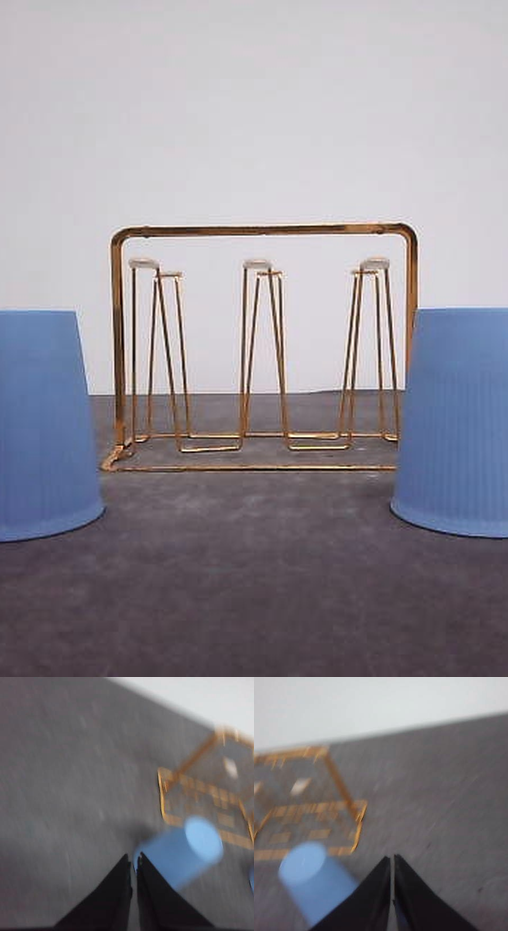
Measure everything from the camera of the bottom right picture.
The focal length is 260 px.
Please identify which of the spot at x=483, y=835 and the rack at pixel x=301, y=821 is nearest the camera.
the spot at x=483, y=835

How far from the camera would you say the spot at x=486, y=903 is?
0.323m

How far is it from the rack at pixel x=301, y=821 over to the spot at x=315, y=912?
0.259m

